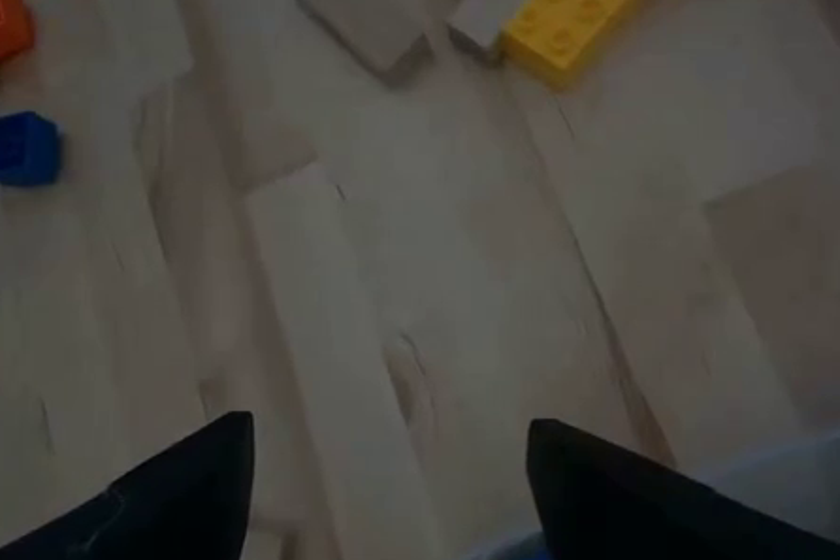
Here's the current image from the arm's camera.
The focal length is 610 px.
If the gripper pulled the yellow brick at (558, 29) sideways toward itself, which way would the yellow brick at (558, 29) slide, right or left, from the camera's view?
Left.
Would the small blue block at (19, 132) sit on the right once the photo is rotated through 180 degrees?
Yes.
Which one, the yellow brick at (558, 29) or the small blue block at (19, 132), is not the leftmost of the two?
The yellow brick.
